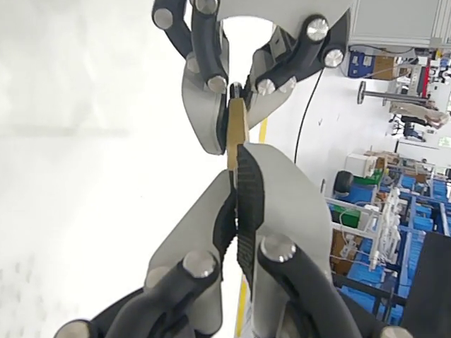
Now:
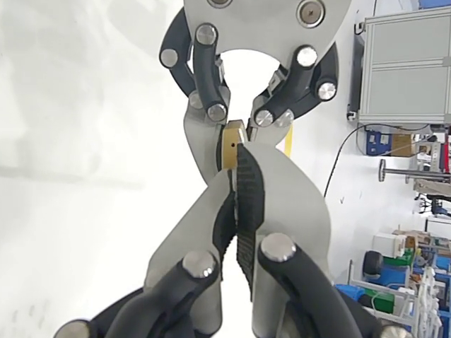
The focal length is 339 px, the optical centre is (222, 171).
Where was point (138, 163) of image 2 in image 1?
[120, 106]
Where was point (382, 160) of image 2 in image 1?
[363, 83]
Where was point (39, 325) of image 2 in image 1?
[27, 279]
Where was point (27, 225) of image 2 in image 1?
[3, 183]
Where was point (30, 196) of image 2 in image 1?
[2, 151]
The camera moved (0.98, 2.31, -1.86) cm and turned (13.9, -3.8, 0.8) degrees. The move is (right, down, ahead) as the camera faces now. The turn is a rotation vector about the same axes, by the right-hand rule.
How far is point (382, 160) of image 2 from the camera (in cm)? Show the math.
Match in image 1: (363, 83)
Lens distortion: small
With the camera's turn undone = (363, 83) rotated by (-13.9, 3.8, -0.8) degrees = (384, 164)
Shift in y = 164 - 160 = 4 px, too small to triangulate
Depth ~ 452.4 cm
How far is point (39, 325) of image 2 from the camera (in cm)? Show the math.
Match in image 1: (27, 279)
Lens distortion: too large to triangulate
Depth ~ 24.1 cm
